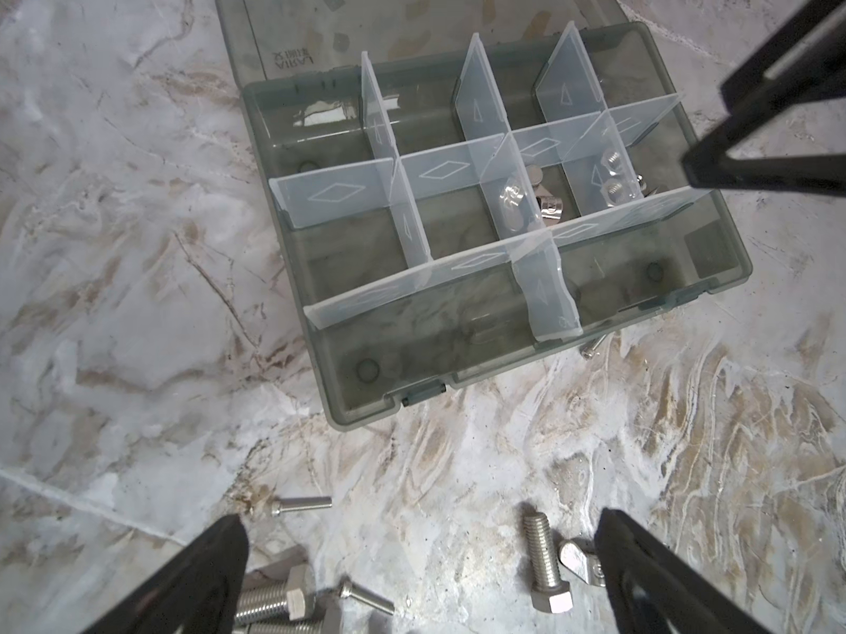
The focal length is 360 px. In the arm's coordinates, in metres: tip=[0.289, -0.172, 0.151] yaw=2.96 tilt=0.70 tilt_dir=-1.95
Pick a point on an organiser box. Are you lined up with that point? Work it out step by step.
Organiser box: at (362, 378)
Spot straight below the gripper: (385, 465)
Error right in the picture ≈ -0.017 m
Error up in the picture ≈ 0.052 m
Picture right, in the arm's axes = (cos(yaw), sin(yaw)) = (cos(2.96), sin(2.96)) = (-0.984, 0.181)
Picture up, in the arm's axes = (-sin(yaw), cos(yaw)) = (-0.181, -0.984)
Move = error right · picture right + error up · picture up = -0.017 · (-0.984, 0.181) + 0.052 · (-0.181, -0.984) = (0.007, -0.054) m
New position = tip + move = (0.289, -0.172) + (0.007, -0.054) = (0.296, -0.226) m
Length of the move = √(0.007² + (-0.054)²) = 0.054 m
Lined up (within 0.02 m)? 0.054 ≥ 0.02, so no
